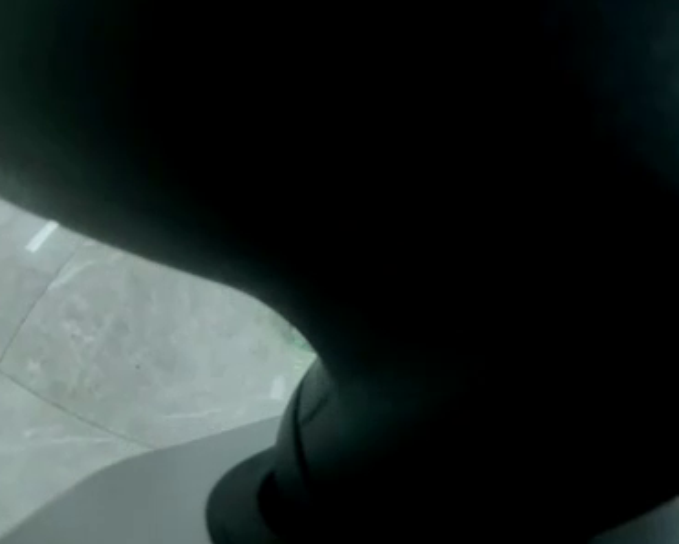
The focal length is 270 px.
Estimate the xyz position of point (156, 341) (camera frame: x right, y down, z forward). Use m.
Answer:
(-0.270, 0.099, 0.380)

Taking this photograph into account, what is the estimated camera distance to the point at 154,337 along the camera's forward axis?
15.01 inches

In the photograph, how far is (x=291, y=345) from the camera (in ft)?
1.646

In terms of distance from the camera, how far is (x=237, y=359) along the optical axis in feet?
1.417

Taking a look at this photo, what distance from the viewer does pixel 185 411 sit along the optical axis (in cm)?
34.8

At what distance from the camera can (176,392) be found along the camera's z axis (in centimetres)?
35.6

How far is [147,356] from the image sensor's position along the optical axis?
362mm

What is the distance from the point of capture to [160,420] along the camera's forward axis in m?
0.324

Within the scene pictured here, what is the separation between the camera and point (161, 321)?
1.312 ft

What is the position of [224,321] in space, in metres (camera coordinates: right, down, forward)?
(-0.194, 0.081, 0.459)

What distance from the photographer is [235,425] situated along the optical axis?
0.371 m
